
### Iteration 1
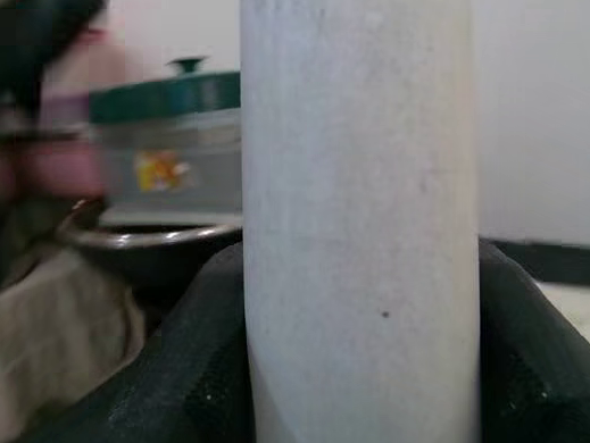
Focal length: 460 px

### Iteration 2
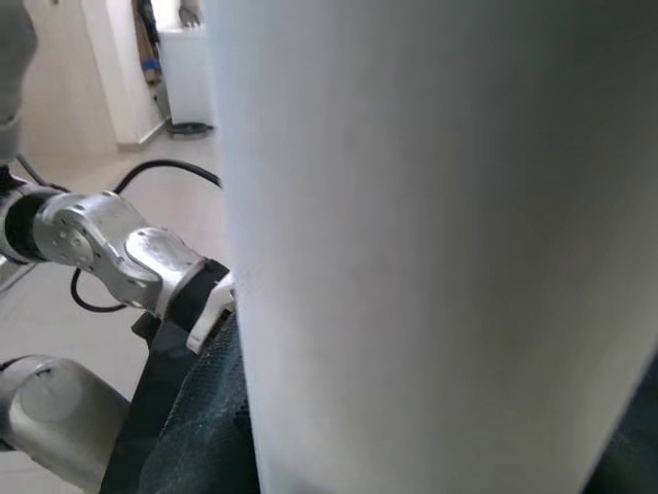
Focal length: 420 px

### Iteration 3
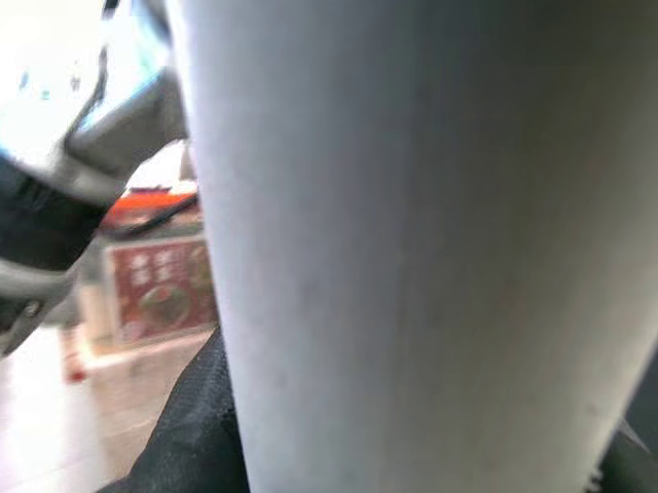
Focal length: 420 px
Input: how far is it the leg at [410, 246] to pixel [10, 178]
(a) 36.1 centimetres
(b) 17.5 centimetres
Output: b
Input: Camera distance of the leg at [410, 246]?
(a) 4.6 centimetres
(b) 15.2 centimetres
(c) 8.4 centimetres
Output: a
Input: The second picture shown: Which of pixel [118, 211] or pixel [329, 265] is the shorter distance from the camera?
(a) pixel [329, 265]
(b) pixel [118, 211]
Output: a
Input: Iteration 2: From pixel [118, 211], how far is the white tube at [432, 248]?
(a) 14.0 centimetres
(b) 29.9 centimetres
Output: b
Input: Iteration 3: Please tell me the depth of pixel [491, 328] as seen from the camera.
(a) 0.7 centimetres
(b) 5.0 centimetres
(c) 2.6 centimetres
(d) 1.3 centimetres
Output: b
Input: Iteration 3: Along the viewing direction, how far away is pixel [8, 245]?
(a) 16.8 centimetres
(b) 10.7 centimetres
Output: a
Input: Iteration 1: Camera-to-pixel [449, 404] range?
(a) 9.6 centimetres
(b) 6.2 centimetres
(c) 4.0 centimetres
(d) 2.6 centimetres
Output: b
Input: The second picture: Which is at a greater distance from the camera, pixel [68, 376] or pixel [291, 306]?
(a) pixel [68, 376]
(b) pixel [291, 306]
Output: a
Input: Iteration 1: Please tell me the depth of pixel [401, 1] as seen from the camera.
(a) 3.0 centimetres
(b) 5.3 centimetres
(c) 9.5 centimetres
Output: b
